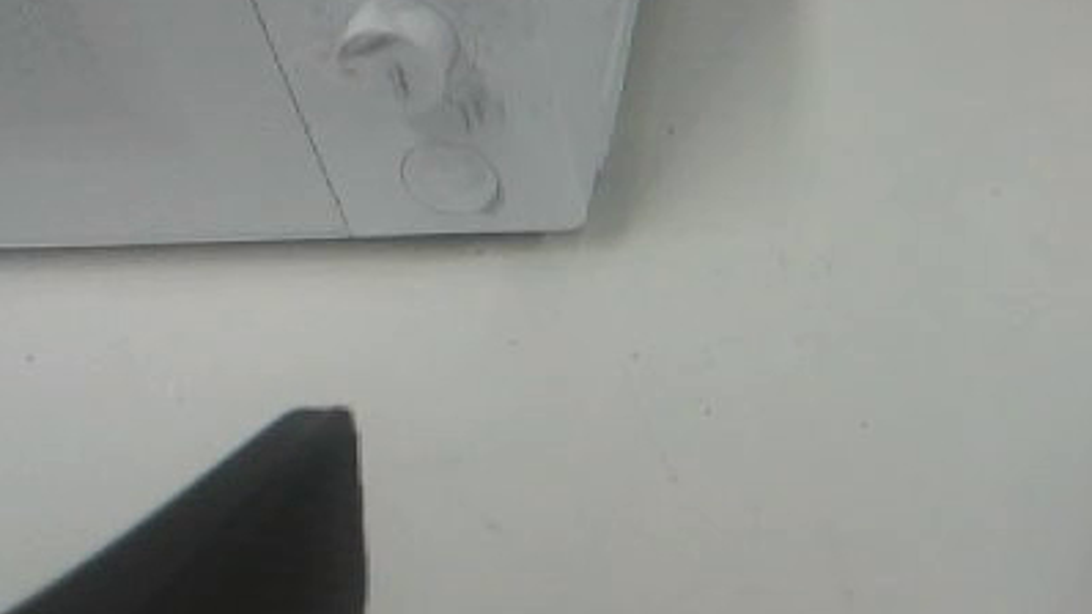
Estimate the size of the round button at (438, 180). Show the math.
Actual span ≈ 3.5 cm
Edge pixels: (404, 180), (497, 180)
Span in pixels = 497 - 404 = 93 px
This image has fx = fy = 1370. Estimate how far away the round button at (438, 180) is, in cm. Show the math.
Distance from the camera = focal length × actual span / span in pixels = 1370 × 3.5 / 93 = 51.6 cm
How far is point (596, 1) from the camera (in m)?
0.54
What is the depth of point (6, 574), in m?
0.45
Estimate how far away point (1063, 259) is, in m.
0.50
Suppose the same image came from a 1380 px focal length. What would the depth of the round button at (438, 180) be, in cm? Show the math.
Distance from the camera = focal length × actual span / span in pixels = 1380 × 3.5 / 93 = 51.9 cm
